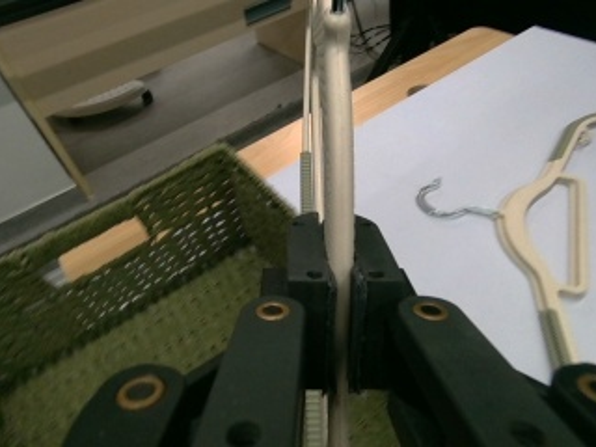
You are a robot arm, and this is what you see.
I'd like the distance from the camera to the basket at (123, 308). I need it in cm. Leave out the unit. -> 37.0
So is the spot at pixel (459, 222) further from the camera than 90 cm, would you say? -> No
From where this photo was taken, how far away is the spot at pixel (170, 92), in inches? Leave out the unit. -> 75.7
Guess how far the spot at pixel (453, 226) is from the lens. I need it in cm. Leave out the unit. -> 41.2
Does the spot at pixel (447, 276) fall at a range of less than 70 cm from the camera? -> Yes
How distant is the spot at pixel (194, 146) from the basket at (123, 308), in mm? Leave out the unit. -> 1314
